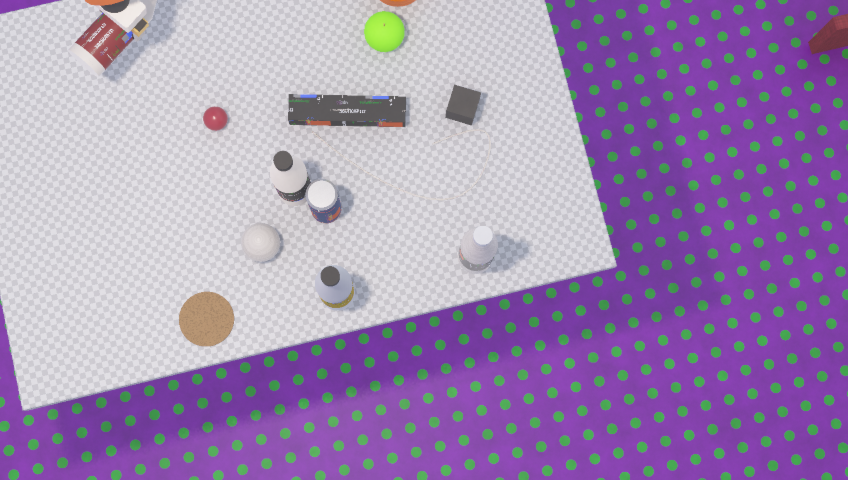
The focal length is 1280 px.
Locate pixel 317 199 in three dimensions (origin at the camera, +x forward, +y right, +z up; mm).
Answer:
(2103, -175, 66)

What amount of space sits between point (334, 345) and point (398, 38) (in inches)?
43.41

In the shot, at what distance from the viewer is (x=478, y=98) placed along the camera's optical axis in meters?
2.222

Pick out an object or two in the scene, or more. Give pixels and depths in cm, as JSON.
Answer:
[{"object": "coaster", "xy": [206, 319], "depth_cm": 219.8}]

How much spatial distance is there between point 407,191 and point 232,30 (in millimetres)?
428

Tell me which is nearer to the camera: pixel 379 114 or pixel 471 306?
pixel 379 114

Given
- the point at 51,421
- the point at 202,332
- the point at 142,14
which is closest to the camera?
the point at 142,14

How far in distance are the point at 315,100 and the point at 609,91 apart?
1.223 m

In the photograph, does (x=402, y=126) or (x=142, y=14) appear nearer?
(x=142, y=14)

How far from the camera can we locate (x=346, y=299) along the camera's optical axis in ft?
6.919

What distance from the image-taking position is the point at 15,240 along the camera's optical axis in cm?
221.9

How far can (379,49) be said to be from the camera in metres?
2.244

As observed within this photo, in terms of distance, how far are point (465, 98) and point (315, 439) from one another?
46.81 inches

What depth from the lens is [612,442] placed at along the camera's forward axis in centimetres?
311.1

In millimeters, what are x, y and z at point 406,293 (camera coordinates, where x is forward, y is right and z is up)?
(2215, -30, -92)

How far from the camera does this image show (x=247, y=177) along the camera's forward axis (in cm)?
224.3

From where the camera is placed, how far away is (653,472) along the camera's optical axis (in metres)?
3.101

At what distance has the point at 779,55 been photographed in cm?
327.4
